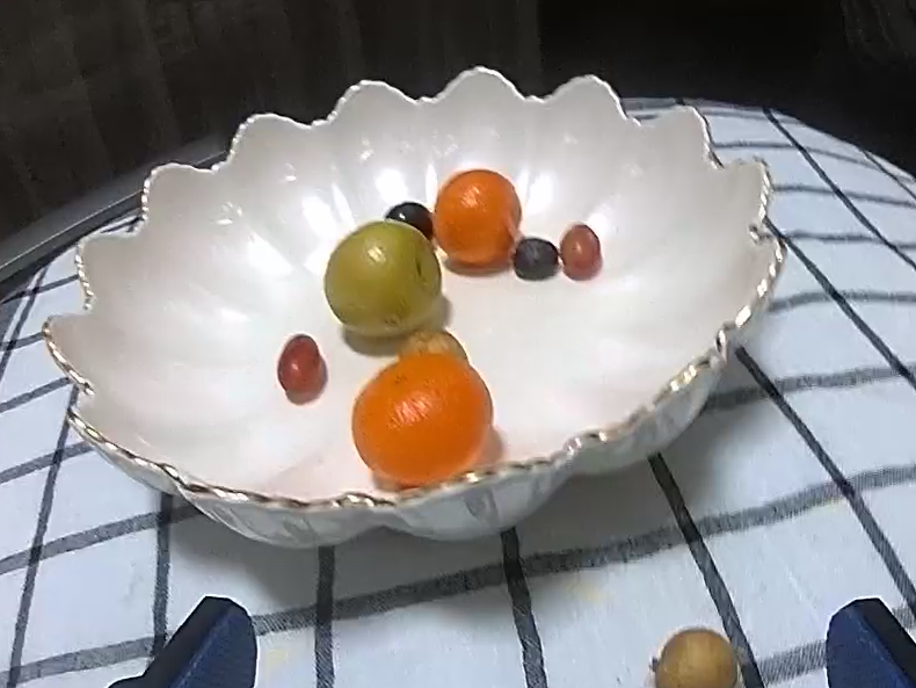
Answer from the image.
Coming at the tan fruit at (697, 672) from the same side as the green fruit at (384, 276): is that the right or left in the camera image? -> left
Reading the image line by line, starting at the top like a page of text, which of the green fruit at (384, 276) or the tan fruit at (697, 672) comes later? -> the tan fruit
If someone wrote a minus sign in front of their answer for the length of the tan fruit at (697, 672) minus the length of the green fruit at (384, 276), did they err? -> no
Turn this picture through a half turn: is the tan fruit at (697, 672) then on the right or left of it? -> left
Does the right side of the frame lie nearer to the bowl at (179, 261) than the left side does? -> no
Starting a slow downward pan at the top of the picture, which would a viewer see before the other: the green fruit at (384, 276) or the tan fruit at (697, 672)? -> the green fruit
